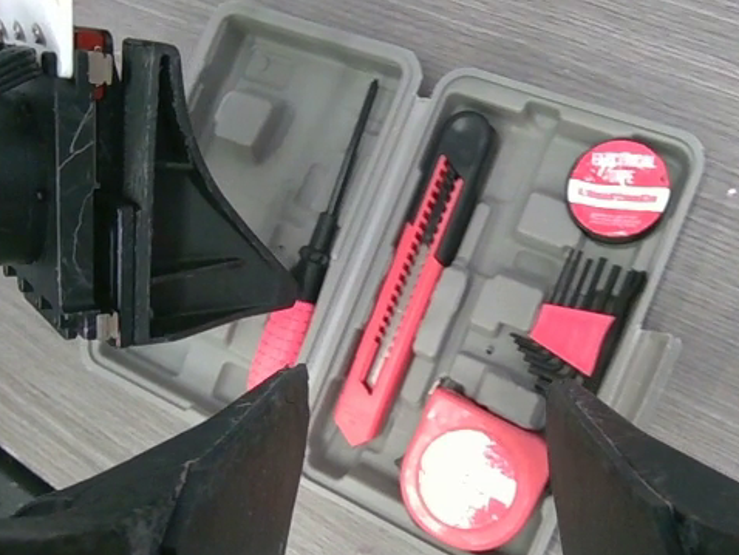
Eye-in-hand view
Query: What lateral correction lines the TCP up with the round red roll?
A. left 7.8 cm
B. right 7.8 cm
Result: B
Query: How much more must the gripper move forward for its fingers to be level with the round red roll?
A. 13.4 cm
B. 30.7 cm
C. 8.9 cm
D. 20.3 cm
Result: A
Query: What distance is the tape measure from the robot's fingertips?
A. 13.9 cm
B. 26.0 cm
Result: A
